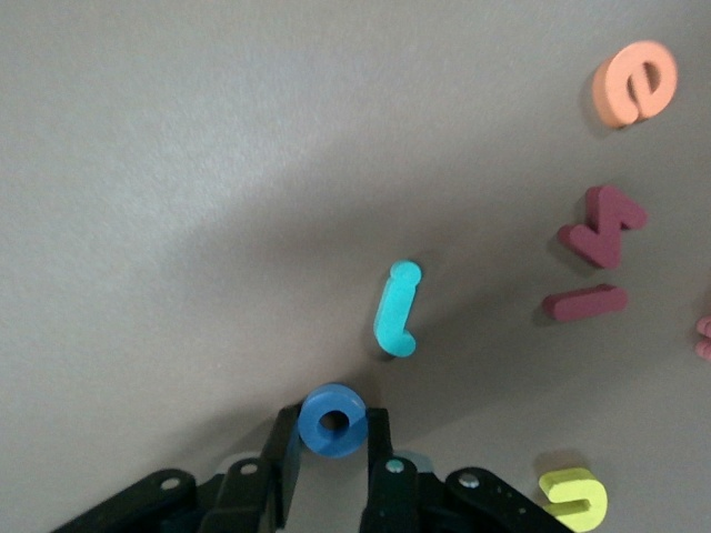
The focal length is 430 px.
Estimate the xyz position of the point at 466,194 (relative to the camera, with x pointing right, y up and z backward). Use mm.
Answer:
(38, 27, -152)

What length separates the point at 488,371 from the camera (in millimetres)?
163

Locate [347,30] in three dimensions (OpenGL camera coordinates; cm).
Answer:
(-0.4, 7.9, -14.0)

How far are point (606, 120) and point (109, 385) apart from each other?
199 millimetres

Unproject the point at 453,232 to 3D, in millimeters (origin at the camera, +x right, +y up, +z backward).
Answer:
(34, 14, -154)

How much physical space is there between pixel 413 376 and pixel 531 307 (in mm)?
51

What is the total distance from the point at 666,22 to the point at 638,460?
0.546ft

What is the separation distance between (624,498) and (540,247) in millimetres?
113

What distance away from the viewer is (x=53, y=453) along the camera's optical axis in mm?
151

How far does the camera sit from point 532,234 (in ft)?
0.513

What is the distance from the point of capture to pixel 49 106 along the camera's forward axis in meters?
0.135

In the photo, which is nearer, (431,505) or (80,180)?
(431,505)

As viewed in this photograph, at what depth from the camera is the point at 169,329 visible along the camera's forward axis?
149 millimetres

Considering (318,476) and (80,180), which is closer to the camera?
(80,180)

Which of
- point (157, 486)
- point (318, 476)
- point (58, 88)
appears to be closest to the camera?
point (157, 486)

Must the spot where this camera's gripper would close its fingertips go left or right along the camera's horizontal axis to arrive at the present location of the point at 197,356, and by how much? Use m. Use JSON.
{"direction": "left", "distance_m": 0.047}

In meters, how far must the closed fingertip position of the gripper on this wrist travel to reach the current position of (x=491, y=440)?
0.062

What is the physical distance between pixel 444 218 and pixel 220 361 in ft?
0.309

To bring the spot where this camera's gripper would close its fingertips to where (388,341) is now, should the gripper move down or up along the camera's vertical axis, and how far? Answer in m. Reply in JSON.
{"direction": "up", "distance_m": 0.038}

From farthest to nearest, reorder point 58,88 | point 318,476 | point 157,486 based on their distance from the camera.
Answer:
point 318,476 → point 58,88 → point 157,486

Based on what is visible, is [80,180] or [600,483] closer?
[80,180]

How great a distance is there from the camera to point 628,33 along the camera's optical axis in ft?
0.489

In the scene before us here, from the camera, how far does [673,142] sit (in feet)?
0.514

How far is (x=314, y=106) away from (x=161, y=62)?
5.0cm

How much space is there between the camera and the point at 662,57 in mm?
144

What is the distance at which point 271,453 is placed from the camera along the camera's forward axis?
12.9cm

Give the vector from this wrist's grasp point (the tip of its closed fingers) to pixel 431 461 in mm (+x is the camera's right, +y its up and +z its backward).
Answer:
(38, -11, -1)
